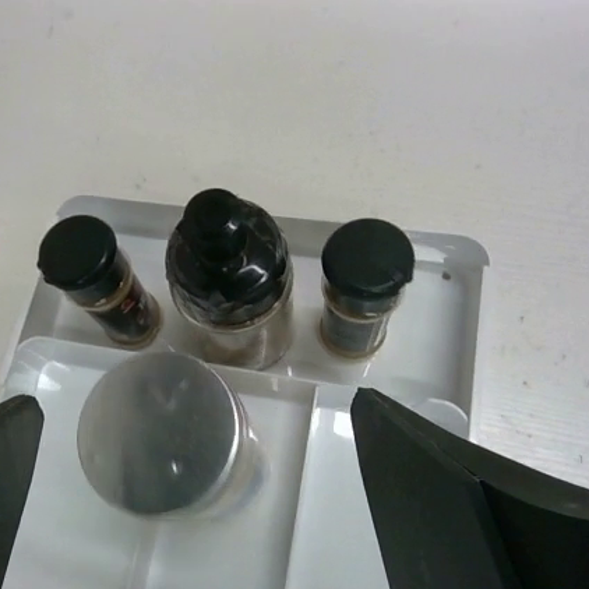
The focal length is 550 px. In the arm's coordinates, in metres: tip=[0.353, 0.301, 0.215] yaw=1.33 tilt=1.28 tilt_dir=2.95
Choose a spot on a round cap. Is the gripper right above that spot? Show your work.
Round cap: at (159, 427)
Spot straight below the gripper: (217, 435)
Gap right in the picture ≈ -0.020 m
Gap up in the picture ≈ 0.003 m
Picture right, in the arm's axes = (cos(yaw), sin(yaw)) = (cos(1.33), sin(1.33)) = (0.238, 0.971)
Picture up, in the arm's axes = (-sin(yaw), cos(yaw)) = (-0.971, 0.238)
Move = gap right × picture right + gap up × picture up = -0.020 × (0.238, 0.971) + 0.003 × (-0.971, 0.238) = (-0.008, -0.019) m
Target = tip + move = (0.353, 0.301) + (-0.008, -0.019) = (0.345, 0.282) m
Distance to move = √((-0.008)² + (-0.019)²) = 0.021 m
Lined up (within 0.02 m)? 0.021 ≥ 0.02, so no
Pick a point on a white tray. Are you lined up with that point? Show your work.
White tray: at (277, 581)
Spot straight below the gripper: (217, 435)
Gap right in the picture ≈ 0.007 m
Gap up in the picture ≈ -0.049 m
Picture right, in the arm's axes = (cos(yaw), sin(yaw)) = (cos(1.33), sin(1.33)) = (0.238, 0.971)
Picture up, in the arm's axes = (-sin(yaw), cos(yaw)) = (-0.971, 0.238)
Move = gap right × picture right + gap up × picture up = 0.007 × (0.238, 0.971) + (-0.049) × (-0.971, 0.238) = (0.049, -0.005) m
Target = tip + move = (0.353, 0.301) + (0.049, -0.005) = (0.402, 0.296) m
Distance to move = √(0.049² + (-0.005)²) = 0.049 m
Lined up (within 0.02 m)? 0.049 ≥ 0.02, so no
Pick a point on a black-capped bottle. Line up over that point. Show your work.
Black-capped bottle: at (228, 263)
Spot straight below the gripper: (217, 435)
Gap right in the picture ≈ 0.001 m
Gap up in the picture ≈ 0.084 m
Picture right, in the arm's axes = (cos(yaw), sin(yaw)) = (cos(1.33), sin(1.33)) = (0.238, 0.971)
Picture up, in the arm's axes = (-sin(yaw), cos(yaw)) = (-0.971, 0.238)
Move = gap right × picture right + gap up × picture up = 0.001 × (0.238, 0.971) + 0.084 × (-0.971, 0.238) = (-0.081, 0.021) m
Target = tip + move = (0.353, 0.301) + (-0.081, 0.021) = (0.272, 0.322) m
Distance to move = √((-0.081)² + 0.021²) = 0.084 m
Already lined up (within 0.02 m)? 0.084 ≥ 0.02, so no
